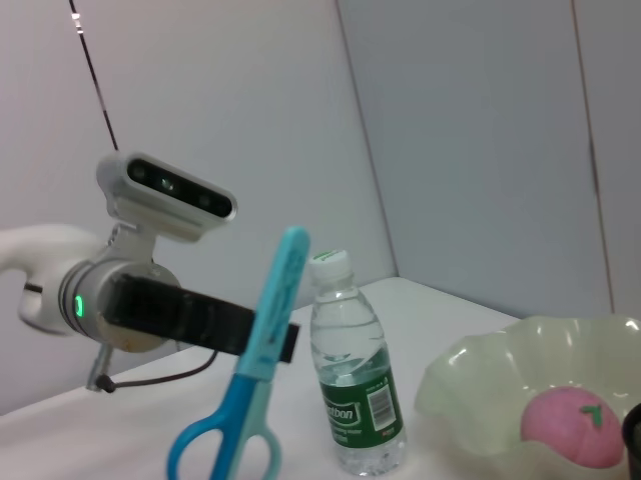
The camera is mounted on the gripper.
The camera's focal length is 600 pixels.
Is it the case that the spot at pixel x=87, y=428 lies farther from the camera than the spot at pixel x=332, y=210? Write 1 for yes and 0 for no.
Answer:
0
Depth ordering question: the spot at pixel x=443, y=27 in front of the spot at pixel x=334, y=447 relative to the camera? Write 1 for yes and 0 for no.
Answer:
0
distance from camera to the spot at pixel x=128, y=134?
Answer:
Somewhere near 823 mm.
depth from camera for the spot at pixel x=459, y=333
Answer:
Close to 707 mm.
What's the distance to the spot at pixel x=308, y=389 from the camera position?
Answer:
652 mm.
